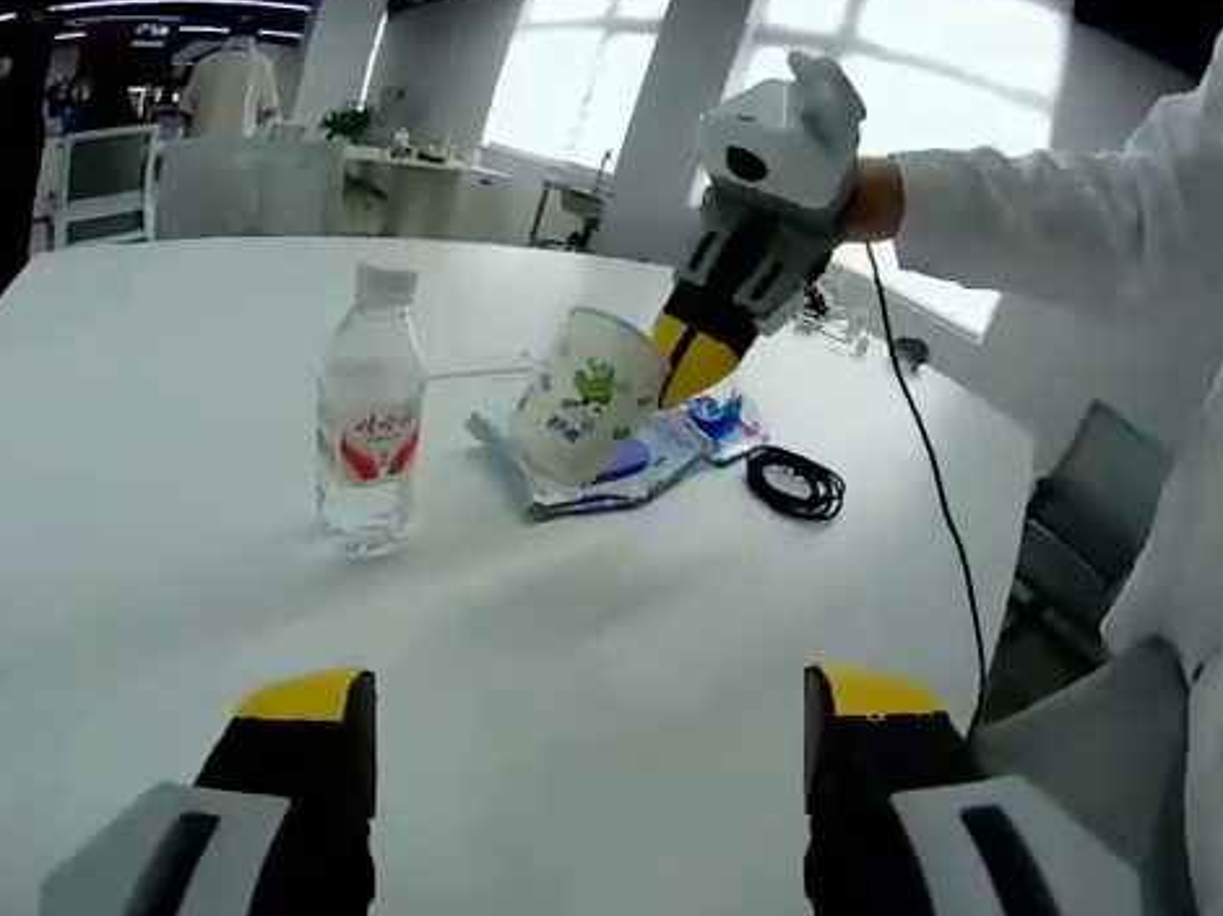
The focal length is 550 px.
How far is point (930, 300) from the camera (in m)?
2.076
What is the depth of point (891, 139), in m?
2.035
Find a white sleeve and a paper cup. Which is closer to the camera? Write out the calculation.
White sleeve: at (987, 199), depth ≈ 24.1 cm
Paper cup: at (602, 376), depth ≈ 27.1 cm
Compare the depths: 24.1 < 27.1
Closer: white sleeve
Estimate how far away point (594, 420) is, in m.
0.269
